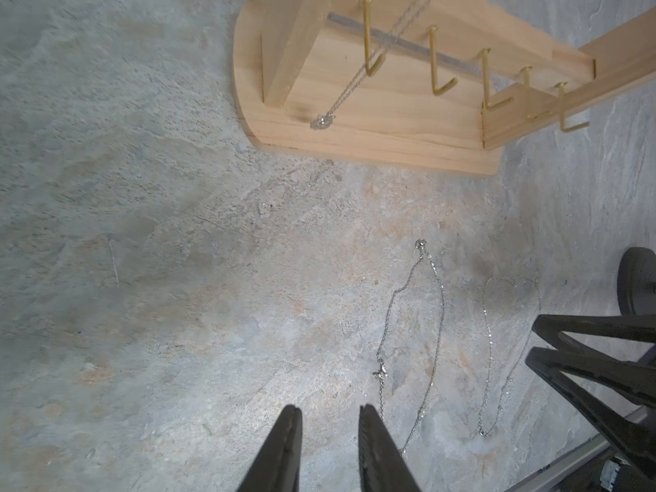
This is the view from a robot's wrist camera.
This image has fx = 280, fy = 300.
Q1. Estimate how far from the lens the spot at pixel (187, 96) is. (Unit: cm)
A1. About 16.6 centimeters.

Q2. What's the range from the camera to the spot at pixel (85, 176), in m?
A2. 0.143 meters or so.

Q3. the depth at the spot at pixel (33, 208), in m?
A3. The depth is 0.134 meters.

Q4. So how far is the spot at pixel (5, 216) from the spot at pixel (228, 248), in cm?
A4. ~9.9 centimeters

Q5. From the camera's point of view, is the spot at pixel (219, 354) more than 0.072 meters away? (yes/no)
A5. Yes.

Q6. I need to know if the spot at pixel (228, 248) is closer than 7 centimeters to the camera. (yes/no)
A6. No.

